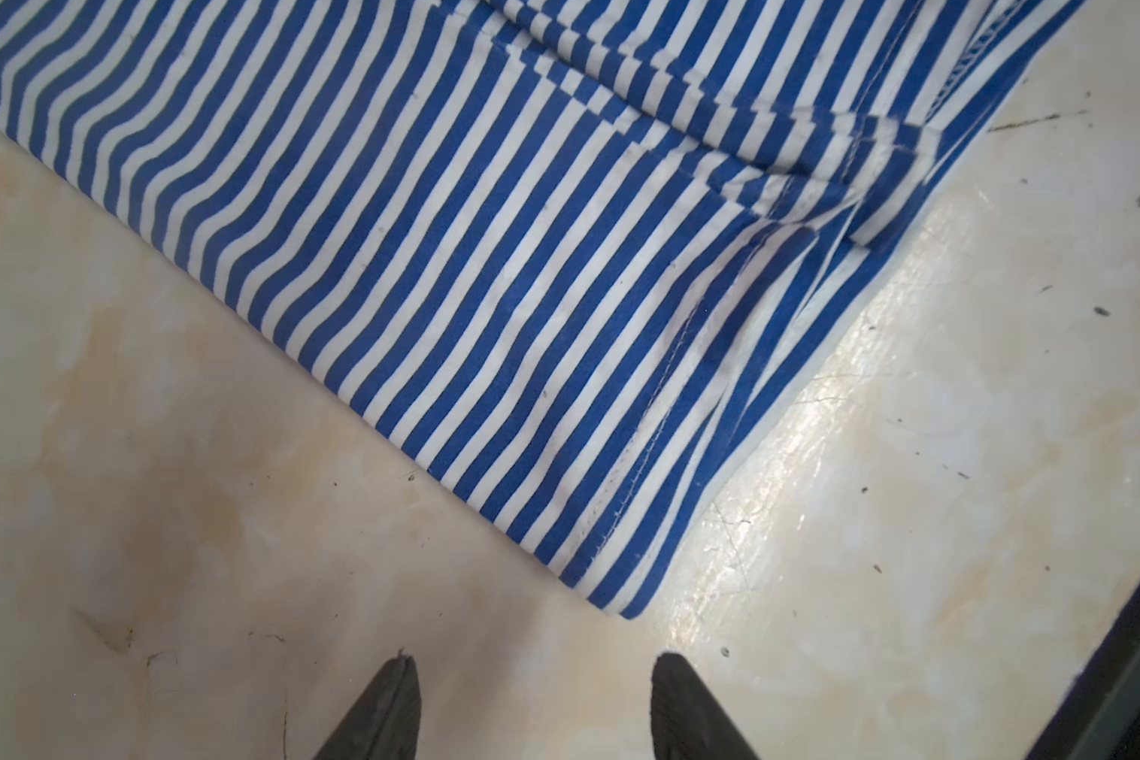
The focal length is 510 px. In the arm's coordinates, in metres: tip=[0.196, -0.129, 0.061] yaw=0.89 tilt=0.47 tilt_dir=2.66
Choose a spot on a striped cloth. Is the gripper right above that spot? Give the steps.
Striped cloth: pixel (553, 202)
Where the gripper would land: (540, 588)
Offset right in the image ≈ 0.005 m
Offset up in the image ≈ 0.105 m
Image right, in the arm's axes = (cos(yaw), sin(yaw)) = (cos(0.89), sin(0.89)) = (0.629, 0.777)
Image up, in the arm's axes = (-sin(yaw), cos(yaw)) = (-0.777, 0.629)
Move = offset right · image right + offset up · image up = 0.005 · (0.629, 0.777) + 0.105 · (-0.777, 0.629) = (-0.078, 0.070) m
New position = tip + move = (0.196, -0.129) + (-0.078, 0.070) = (0.118, -0.059) m
Length of the move = √((-0.078)² + 0.070²) = 0.105 m
Lined up (within 0.02 m)? 0.105 ≥ 0.02, so no
